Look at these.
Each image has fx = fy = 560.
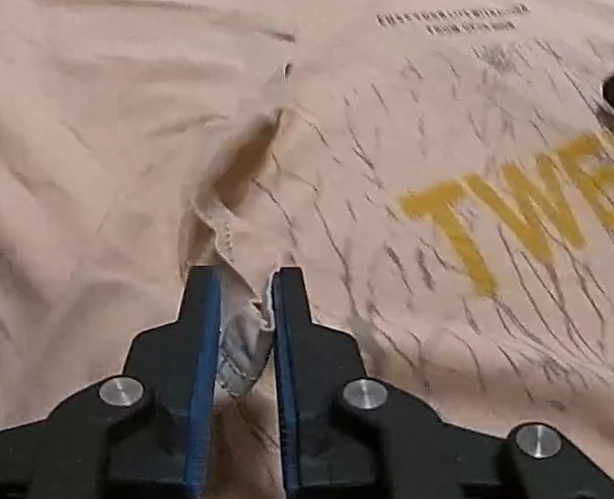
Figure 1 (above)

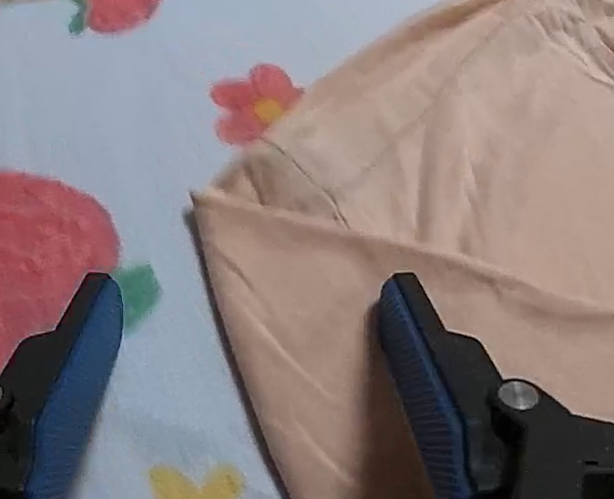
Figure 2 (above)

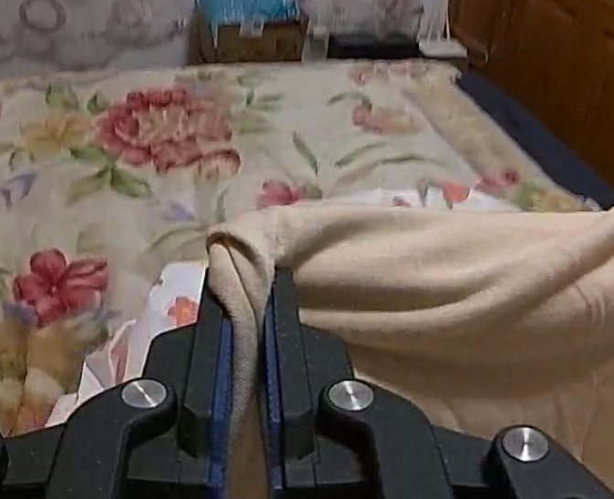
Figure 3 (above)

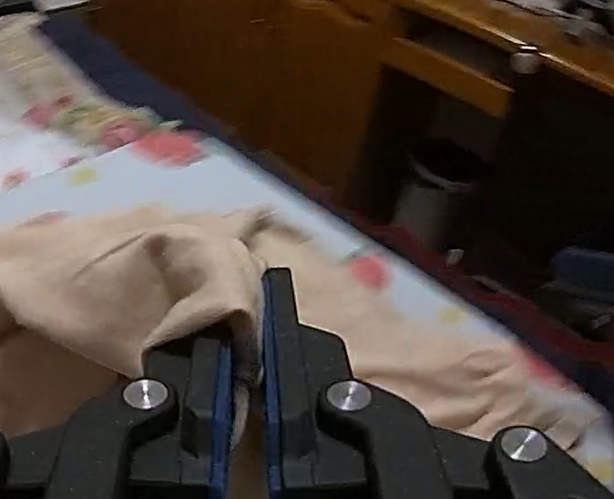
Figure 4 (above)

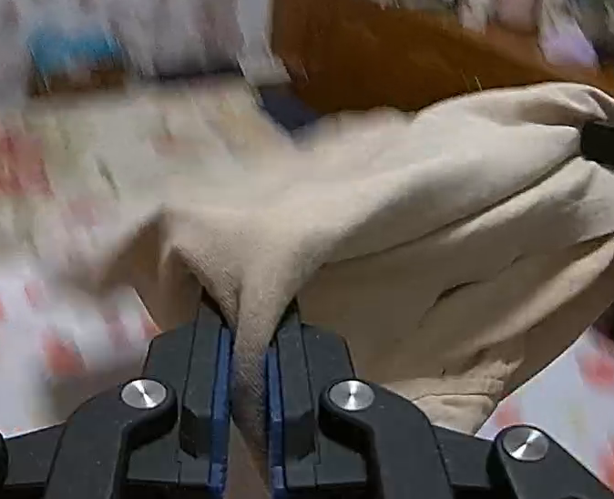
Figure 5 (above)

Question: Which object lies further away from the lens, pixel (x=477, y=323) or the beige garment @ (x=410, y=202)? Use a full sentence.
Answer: Comparing pixel (x=477, y=323) with the beige garment @ (x=410, y=202), the object at greater depth is pixel (x=477, y=323).

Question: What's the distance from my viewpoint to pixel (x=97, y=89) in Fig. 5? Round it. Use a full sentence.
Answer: The camera's distance to pixel (x=97, y=89) in Fig. 5 comes out to 169 centimeters.

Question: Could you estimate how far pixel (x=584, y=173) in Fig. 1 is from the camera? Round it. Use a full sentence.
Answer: Relative to the camera, pixel (x=584, y=173) in Fig. 1 sits at a depth of 22 centimeters.

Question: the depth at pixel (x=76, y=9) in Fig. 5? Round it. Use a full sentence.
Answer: The range from the camera to pixel (x=76, y=9) in Fig. 5 is 173 centimeters.

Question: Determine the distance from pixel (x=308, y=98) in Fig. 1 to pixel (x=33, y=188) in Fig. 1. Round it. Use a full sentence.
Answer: The distance of pixel (x=308, y=98) in Fig. 1 from pixel (x=33, y=188) in Fig. 1 is about 11 centimeters.

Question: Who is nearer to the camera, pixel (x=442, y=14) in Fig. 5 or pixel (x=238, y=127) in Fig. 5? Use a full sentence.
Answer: Of pixel (x=442, y=14) in Fig. 5 and pixel (x=238, y=127) in Fig. 5, the camera is closer to pixel (x=238, y=127) in Fig. 5.

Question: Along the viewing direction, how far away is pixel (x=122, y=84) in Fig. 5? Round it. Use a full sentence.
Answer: The camera sees pixel (x=122, y=84) in Fig. 5 at a depth of 174 centimeters.

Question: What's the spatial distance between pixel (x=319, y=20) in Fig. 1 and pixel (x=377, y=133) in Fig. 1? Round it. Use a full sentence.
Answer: The Euclidean distance from pixel (x=319, y=20) in Fig. 1 to pixel (x=377, y=133) in Fig. 1 measures 7 centimeters.

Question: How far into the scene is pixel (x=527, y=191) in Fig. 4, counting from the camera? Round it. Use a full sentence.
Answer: Seen from the camera, pixel (x=527, y=191) in Fig. 4 lies at a depth of 85 centimeters.

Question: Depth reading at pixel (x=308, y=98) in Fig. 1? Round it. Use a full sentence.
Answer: The estimated depth of pixel (x=308, y=98) in Fig. 1 from the camera is 21 centimeters.

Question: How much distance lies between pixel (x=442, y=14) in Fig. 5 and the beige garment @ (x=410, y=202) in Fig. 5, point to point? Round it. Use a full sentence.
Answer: The distance separating pixel (x=442, y=14) in Fig. 5 and the beige garment @ (x=410, y=202) in Fig. 5 is roughly 167 centimeters.

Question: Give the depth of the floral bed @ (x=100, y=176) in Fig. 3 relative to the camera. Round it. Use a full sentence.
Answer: The distance from the camera to the floral bed @ (x=100, y=176) in Fig. 3 is 85 centimeters.

